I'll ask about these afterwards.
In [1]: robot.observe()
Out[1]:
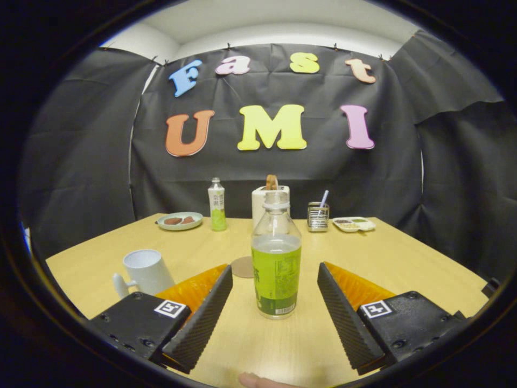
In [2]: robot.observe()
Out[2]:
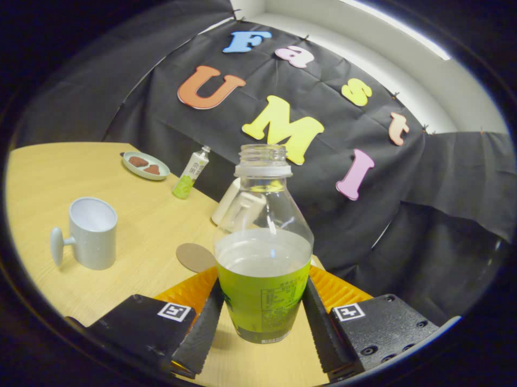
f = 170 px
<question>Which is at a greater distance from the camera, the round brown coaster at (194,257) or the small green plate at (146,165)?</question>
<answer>The small green plate.</answer>
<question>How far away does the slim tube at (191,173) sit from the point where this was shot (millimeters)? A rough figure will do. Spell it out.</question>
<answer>Five hundred thirty-nine millimetres.</answer>
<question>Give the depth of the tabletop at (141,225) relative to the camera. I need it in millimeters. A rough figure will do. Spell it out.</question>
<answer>Three hundred twenty-seven millimetres.</answer>
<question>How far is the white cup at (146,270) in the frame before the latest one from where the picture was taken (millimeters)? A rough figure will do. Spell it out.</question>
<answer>One hundred eighty-three millimetres.</answer>
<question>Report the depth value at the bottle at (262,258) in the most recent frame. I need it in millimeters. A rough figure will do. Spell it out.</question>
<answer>Eighty-five millimetres.</answer>
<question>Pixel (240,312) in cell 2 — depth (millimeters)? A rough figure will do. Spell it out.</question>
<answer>Ninety-two millimetres.</answer>
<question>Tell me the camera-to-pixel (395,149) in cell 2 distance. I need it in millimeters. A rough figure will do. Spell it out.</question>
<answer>Eight hundred four millimetres.</answer>
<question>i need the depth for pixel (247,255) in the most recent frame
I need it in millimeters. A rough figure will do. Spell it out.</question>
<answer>Eighty-seven millimetres.</answer>
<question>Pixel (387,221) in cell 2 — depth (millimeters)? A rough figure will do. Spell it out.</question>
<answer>Eight hundred forty-one millimetres.</answer>
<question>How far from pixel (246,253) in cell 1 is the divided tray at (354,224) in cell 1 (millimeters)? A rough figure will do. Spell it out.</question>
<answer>Four hundred five millimetres.</answer>
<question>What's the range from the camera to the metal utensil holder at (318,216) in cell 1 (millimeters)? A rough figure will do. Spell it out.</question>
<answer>Five hundred sixty-six millimetres.</answer>
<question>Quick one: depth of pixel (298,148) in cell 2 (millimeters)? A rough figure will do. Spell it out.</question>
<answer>Seven hundred ninety-nine millimetres.</answer>
